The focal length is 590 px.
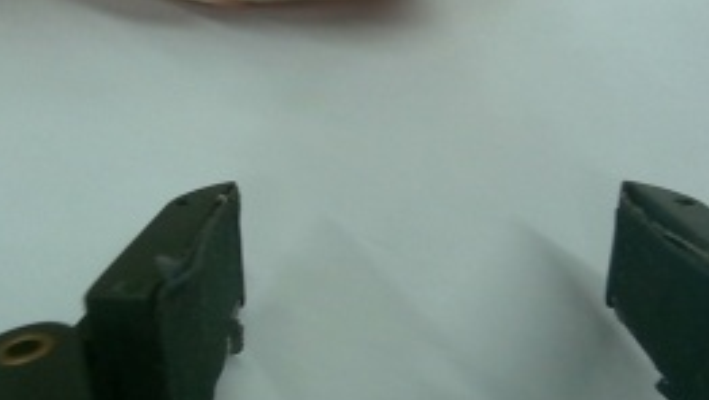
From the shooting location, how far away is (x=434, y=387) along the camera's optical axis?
0.116m

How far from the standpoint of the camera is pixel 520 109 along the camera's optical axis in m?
0.143

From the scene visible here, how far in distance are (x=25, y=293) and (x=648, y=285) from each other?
12.0cm

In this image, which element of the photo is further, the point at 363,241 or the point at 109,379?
the point at 363,241

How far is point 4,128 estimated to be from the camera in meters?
0.144

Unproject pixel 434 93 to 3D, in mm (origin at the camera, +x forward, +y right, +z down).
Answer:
(146, 20, -27)

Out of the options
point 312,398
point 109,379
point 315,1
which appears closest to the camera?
point 109,379

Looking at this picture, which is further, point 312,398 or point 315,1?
point 315,1

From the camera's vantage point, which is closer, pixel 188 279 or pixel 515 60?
pixel 188 279

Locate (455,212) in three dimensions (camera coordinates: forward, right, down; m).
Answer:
(0.132, 0.023, 0.003)

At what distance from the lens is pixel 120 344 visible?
0.218 feet

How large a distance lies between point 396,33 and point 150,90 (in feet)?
0.213

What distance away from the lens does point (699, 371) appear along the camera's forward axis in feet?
0.254

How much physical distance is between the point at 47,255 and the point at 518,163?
4.21 inches

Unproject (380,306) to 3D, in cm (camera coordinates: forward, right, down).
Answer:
(12.3, 0.6, 2.2)

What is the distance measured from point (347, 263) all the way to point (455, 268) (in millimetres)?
23

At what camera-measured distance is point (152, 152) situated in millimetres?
140

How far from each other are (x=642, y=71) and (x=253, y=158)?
10.1cm

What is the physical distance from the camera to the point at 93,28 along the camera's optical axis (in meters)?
0.158

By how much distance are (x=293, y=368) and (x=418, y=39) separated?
0.090 metres

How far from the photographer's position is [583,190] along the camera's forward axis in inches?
5.25

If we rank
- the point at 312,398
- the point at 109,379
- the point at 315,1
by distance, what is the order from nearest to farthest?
the point at 109,379
the point at 312,398
the point at 315,1

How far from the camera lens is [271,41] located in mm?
156
